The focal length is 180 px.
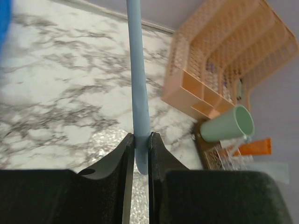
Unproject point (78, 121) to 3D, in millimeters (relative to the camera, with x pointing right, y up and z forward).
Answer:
(-153, -16, 386)

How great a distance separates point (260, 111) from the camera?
2.440 ft

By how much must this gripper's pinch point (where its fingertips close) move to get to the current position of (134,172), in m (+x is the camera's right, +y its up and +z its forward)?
(-0.032, -0.113, 0.270)

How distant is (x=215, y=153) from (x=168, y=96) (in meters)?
0.213

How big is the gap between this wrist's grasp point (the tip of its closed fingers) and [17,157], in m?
0.277

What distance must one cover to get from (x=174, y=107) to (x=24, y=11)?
1.450ft

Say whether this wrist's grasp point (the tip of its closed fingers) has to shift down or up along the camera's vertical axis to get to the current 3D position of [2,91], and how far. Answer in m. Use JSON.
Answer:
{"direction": "up", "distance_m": 0.060}

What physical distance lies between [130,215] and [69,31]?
1.486 ft

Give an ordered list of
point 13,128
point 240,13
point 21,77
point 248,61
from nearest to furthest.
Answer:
point 13,128
point 21,77
point 240,13
point 248,61

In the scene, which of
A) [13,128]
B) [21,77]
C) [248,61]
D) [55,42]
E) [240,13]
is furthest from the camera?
[248,61]

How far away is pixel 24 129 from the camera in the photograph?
1.073 feet

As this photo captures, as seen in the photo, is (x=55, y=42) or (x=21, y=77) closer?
(x=21, y=77)

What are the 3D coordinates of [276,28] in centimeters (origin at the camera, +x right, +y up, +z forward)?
(42.1, 28.6, 60.7)

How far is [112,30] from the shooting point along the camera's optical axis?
0.531 metres

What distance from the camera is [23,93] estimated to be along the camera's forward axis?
13.56 inches

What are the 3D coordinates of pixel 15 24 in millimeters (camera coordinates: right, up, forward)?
(-284, 190, 381)

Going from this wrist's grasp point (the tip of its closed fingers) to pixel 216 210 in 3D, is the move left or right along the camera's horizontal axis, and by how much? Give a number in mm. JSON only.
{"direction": "right", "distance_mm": 18}

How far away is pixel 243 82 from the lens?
0.732m

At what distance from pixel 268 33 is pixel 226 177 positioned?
767 mm

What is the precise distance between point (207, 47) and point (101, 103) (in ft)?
1.679

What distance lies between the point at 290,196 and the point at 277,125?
0.267 meters

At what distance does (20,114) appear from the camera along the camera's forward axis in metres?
0.331

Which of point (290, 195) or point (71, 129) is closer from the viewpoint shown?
point (71, 129)

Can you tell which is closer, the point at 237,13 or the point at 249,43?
the point at 237,13

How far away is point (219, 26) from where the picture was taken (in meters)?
0.643

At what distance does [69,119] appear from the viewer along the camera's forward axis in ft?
1.239

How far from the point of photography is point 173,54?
613 millimetres
